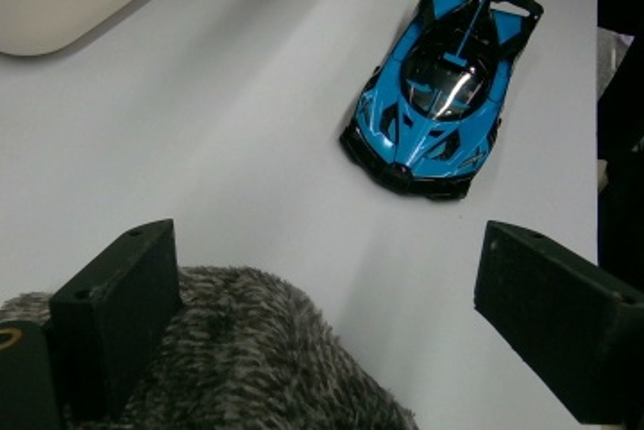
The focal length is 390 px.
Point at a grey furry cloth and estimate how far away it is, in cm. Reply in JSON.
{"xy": [253, 369], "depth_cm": 9.1}
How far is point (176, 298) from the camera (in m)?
0.106
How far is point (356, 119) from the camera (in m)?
0.187
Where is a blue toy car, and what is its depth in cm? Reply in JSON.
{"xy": [417, 137], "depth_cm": 18.0}
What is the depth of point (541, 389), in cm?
15.0
